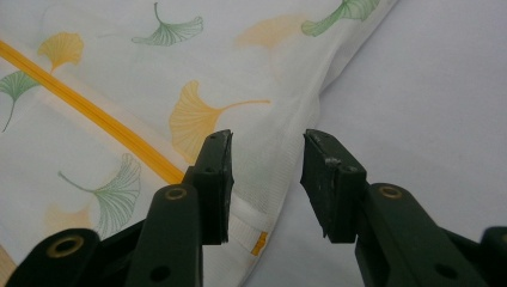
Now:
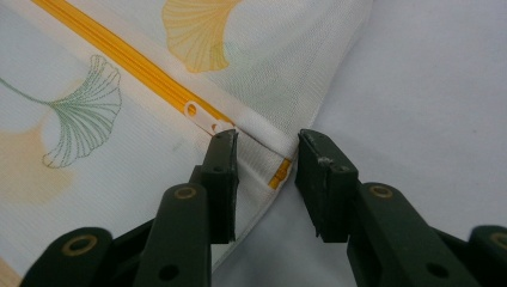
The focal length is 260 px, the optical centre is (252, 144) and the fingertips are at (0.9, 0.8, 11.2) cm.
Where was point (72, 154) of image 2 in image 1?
[108, 230]
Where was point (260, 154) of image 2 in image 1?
[244, 230]
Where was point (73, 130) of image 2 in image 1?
[109, 211]
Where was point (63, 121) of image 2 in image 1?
[102, 204]
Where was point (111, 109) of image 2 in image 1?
[134, 194]
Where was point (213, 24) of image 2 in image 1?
[205, 127]
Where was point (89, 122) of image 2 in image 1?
[120, 204]
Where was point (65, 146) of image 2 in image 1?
[103, 224]
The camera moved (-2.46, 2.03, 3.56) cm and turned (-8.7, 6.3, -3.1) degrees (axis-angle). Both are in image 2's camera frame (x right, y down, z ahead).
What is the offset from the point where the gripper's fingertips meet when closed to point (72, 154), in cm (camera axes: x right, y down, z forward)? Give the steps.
In image 1: (108, 230)
Lens distortion: small
Without the rotation = (108, 230) rotated by (8.7, -6.3, 3.1) degrees = (71, 184)
Shift in y = 184 − 154 = 30 px
Pixels from centre = 184 − 144 = 40 px
Depth = (focal length × move down − pixels from centre × move ahead) ÷ shift = (260 × 2.03 − 40 × 3.56) ÷ 30 = (527.8 − 142.4) ÷ 30 = 385.4 ÷ 30 = 12.8 cm
Right of the camera = (x − centre x) × depth ÷ focal length = (72 − 252) × 12.8 ÷ 260 = -8.9 cm
Down from the camera = (y − centre y) × depth ÷ focal length = (154 − 144) × 12.8 ÷ 260 = 0.5 cm
From the fingertips = (right, down, depth) − fingertips = (-8.9, 0.5, 12.8) − (0.9, 0.8, 11.2) = (-9.8, -0.3, 1.6) cm
Between the fingers? no
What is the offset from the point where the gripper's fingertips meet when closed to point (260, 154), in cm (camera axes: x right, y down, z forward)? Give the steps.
In image 1: (244, 230)
Lens distortion: small
Without the rotation = (244, 230) rotated by (8.7, -6.3, 3.1) degrees = (212, 187)
Shift in x = 212 − 260 = -48 px
Pixels from centre = 212 − 252 = -40 px
Depth = (focal length × move right − pixels from centre × move ahead) ÷ shift = (260 × (-2.46) − (-40) × 3.56) ÷ (-48) = (-639.6 − (-142.4)) ÷ (-48) = -497.2 ÷ (-48) = 10.4 cm
Right of the camera = (x − centre x) × depth ÷ focal length = (260 − 252) × 10.4 ÷ 260 = 0.3 cm
Down from the camera = (y − centre y) × depth ÷ focal length = (154 − 144) × 10.4 ÷ 260 = 0.4 cm
From the fingertips = (right, down, depth) − fingertips = (0.3, 0.4, 10.4) − (0.9, 0.8, 11.2) = (-0.6, -0.4, -0.8) cm
Between the fingers? yes
